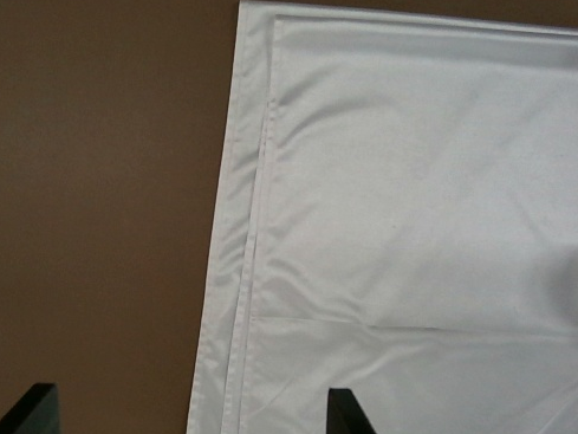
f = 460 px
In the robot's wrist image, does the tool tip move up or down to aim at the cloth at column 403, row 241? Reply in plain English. The gripper should go up.
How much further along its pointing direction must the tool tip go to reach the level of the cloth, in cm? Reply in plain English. Approximately 38.5 cm.
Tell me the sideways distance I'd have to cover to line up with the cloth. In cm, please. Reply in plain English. For the cloth: 22.6 cm right.
